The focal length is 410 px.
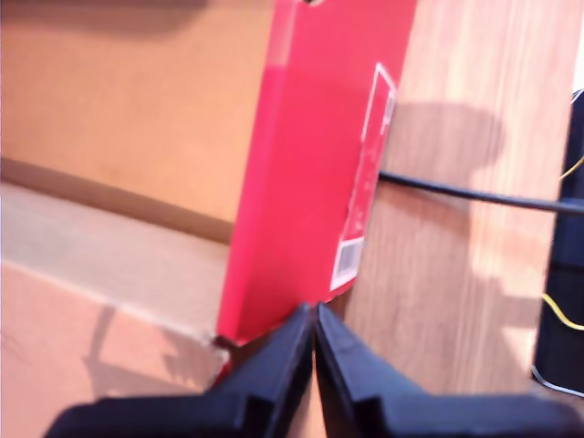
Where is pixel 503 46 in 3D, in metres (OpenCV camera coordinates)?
(0.090, -0.082, 0.186)

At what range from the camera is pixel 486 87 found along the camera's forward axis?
0.19 m

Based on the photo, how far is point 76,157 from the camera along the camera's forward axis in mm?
282

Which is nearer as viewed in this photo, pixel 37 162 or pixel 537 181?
pixel 537 181

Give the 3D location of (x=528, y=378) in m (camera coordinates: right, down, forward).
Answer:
(0.097, 0.065, 0.178)

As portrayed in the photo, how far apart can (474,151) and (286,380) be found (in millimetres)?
148

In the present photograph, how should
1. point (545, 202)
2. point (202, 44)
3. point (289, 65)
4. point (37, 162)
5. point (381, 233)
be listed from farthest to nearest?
1. point (37, 162)
2. point (202, 44)
3. point (381, 233)
4. point (545, 202)
5. point (289, 65)

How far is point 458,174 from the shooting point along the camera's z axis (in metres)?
0.19

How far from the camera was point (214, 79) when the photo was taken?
0.782 feet

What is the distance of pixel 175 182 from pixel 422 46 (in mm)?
155

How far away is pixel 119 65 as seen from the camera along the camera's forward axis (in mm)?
267

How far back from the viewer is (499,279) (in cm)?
18.3

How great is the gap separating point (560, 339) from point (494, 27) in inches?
34.28

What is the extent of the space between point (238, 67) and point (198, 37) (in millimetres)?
35

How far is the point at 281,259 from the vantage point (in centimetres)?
11.3

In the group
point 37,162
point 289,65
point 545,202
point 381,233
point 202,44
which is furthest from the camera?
point 37,162

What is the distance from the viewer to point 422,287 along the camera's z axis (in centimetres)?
19.5

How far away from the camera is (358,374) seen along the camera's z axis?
3.40 inches

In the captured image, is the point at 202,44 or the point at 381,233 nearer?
the point at 381,233

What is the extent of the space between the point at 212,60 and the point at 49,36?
0.14 m

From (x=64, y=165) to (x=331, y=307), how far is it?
0.21 metres

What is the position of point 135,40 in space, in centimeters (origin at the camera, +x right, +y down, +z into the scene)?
(-10.5, -11.8, 26.2)
